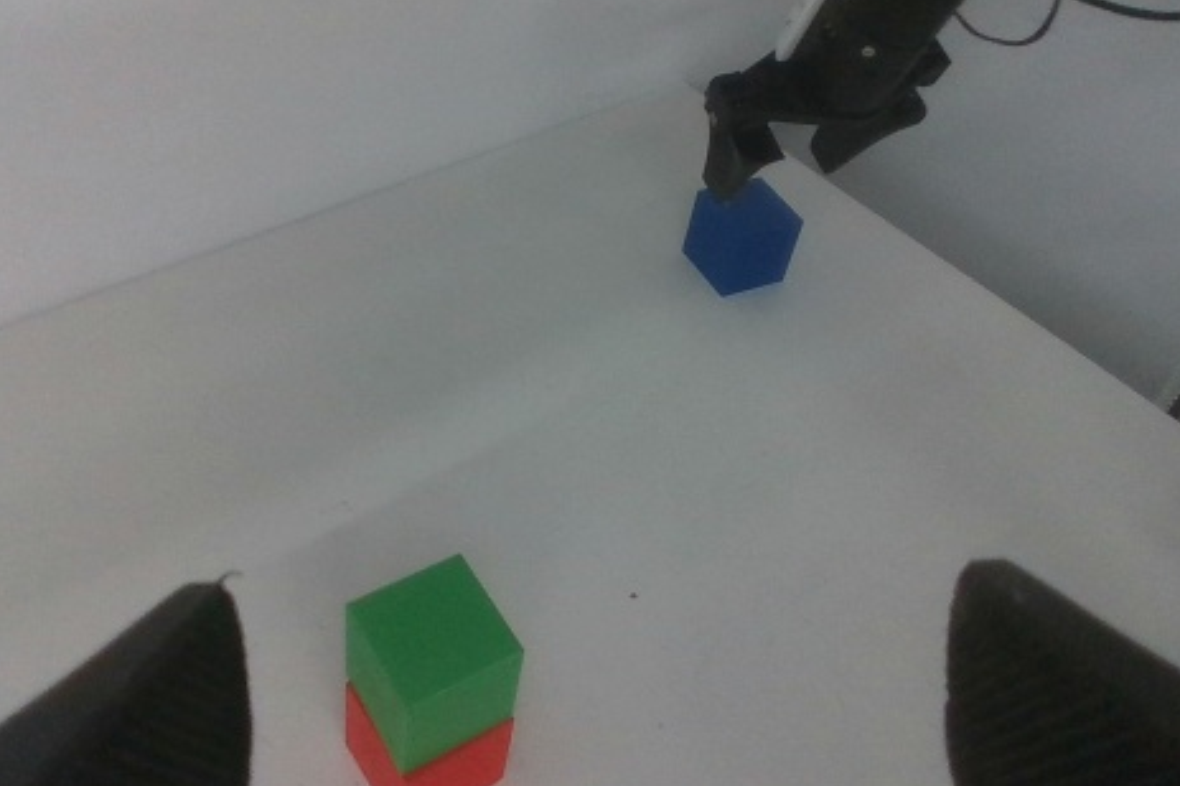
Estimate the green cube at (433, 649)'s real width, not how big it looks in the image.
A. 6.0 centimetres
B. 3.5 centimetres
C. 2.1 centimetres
A.
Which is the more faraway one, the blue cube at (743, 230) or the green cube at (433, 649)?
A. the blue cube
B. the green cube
A.
